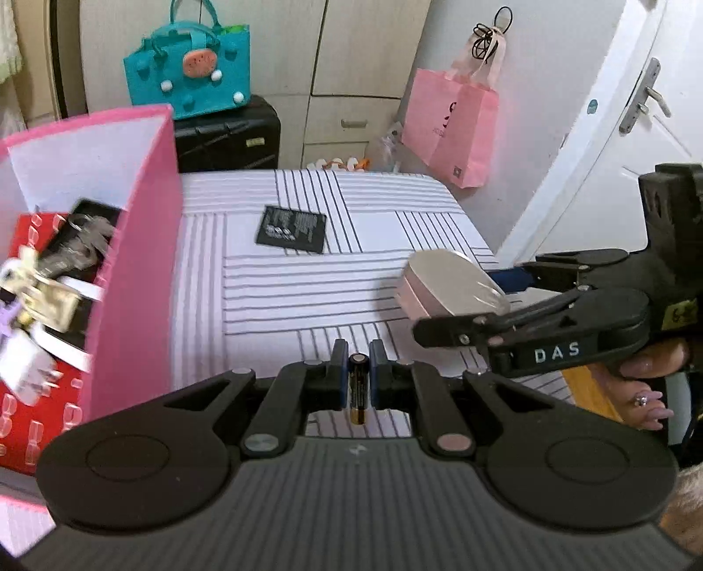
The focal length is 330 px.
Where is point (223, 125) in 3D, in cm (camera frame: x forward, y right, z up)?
(68.4, -31.2, 34.6)

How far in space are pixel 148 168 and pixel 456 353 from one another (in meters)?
0.263

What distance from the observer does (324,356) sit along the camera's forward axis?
231 mm

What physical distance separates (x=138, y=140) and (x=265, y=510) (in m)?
0.298

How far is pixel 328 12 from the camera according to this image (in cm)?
72.1

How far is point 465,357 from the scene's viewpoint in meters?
0.253

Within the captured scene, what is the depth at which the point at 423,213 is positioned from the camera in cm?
37.3

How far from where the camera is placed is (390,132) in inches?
42.48

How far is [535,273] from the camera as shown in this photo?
8.48 inches

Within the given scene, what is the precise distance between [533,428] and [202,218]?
1.017 feet

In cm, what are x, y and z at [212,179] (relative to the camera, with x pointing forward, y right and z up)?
(33.3, -15.9, 10.3)

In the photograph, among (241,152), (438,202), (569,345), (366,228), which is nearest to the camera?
(569,345)

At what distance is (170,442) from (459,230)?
0.363m

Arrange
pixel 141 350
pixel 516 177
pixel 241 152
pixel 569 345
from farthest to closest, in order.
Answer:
pixel 241 152, pixel 516 177, pixel 141 350, pixel 569 345

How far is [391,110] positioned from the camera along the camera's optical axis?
1.081 meters

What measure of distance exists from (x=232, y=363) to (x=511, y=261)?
0.803 m

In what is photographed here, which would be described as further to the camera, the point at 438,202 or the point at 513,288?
the point at 438,202

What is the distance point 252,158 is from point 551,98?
0.728m

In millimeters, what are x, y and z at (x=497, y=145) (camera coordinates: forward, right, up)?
(714, 350, 311)

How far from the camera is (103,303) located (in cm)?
10.2

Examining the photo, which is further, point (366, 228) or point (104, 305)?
point (366, 228)

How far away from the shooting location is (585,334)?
0.110 m
